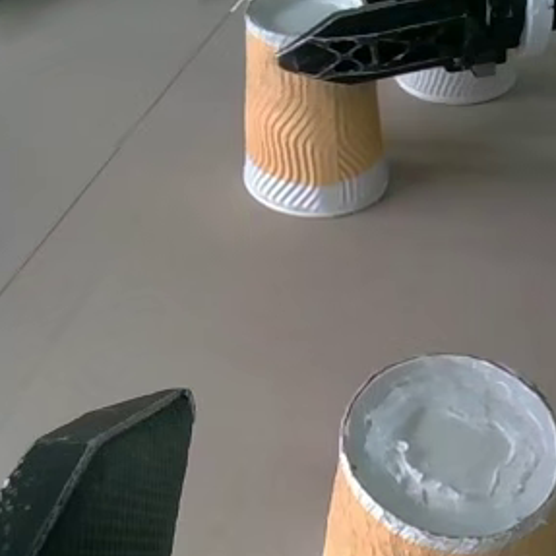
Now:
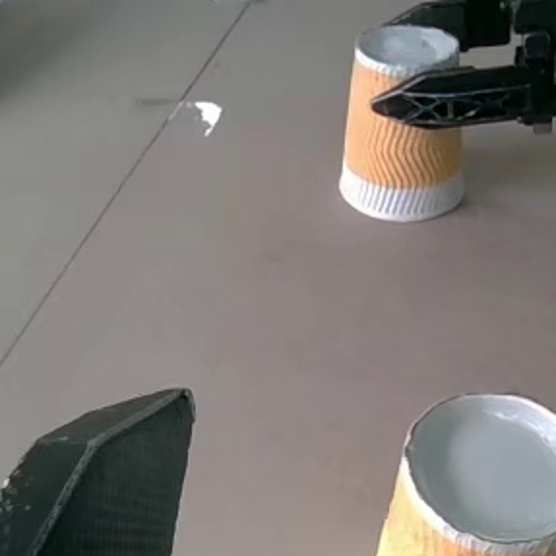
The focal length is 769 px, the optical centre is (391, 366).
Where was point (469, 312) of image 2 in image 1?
[512, 184]
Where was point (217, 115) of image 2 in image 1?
hidden
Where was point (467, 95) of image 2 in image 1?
moved
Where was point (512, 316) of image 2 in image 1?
[553, 189]
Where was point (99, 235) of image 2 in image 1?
[162, 107]
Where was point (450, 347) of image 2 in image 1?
[490, 213]
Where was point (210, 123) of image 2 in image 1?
hidden
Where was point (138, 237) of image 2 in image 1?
[198, 109]
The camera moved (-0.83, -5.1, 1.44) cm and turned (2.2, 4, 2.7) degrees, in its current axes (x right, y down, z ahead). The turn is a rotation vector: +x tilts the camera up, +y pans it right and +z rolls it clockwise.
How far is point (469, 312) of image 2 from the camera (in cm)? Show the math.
Same point in image 1: (512, 184)
Lens distortion: small
Corrected for the turn = (512, 184) rotated by (-2.2, -4, -2.7) degrees = (449, 212)
Disparity in y = 212 − 312 = -100 px
Pixels from centre = 212 − 366 = -154 px
Depth = (focal length × move down − pixels from centre × move ahead) ÷ disparity = (769 × (-5.1) − (-154) × 1.44) ÷ (-100) = (-3921.9 − (-221.76)) ÷ (-100) = -3700.14 ÷ (-100) = 37.0 cm
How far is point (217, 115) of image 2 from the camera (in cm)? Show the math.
Same point in image 1: hidden, so can't triangulate
Depth ≈ 48.2 cm
